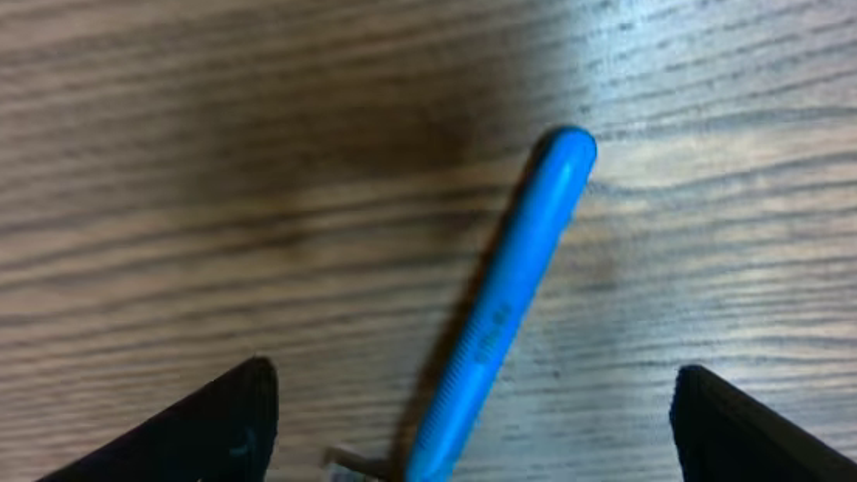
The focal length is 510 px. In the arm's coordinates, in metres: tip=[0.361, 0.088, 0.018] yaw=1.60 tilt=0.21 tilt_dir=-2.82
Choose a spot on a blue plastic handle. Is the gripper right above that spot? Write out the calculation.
Blue plastic handle: pixel (515, 265)
Spot straight below the gripper: (480, 332)
Offset right in the image ~ 0.007 m
Offset up in the image ~ 0.016 m
Image right, in the arm's axes = (cos(yaw), sin(yaw)) = (cos(1.60), sin(1.60)) = (-0.029, 1.000)
Image up, in the arm's axes = (-sin(yaw), cos(yaw)) = (-1.000, -0.029)
Move = offset right * image right + offset up * image up = 0.007 * (-0.029, 1.000) + 0.016 * (-1.000, -0.029) = (-0.016, 0.007) m
New position = tip + move = (0.361, 0.088) + (-0.016, 0.007) = (0.345, 0.095) m
Distance to move = sqrt((-0.016)**2 + 0.007**2) = 0.017 m
Lined up (within 0.02 m)? 0.017 < 0.02, so yes
